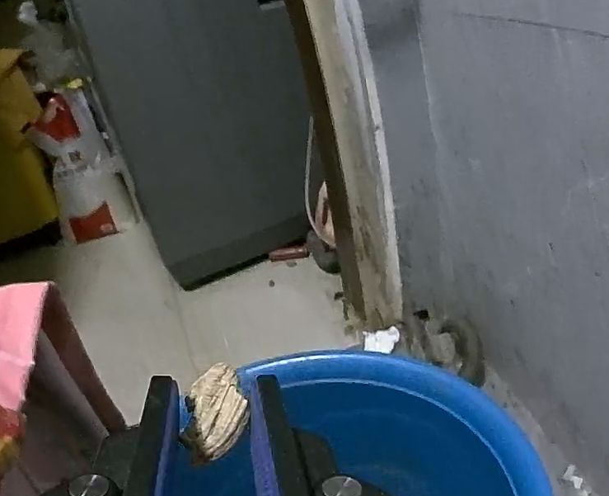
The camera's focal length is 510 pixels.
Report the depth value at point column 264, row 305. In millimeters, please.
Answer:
1109
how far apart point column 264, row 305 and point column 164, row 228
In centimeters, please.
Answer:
27.9
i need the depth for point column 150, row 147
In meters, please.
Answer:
0.991
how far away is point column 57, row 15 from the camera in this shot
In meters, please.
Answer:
1.282
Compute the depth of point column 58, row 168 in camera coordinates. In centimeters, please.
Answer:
143.5
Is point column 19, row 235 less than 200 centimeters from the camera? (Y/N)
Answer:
Y
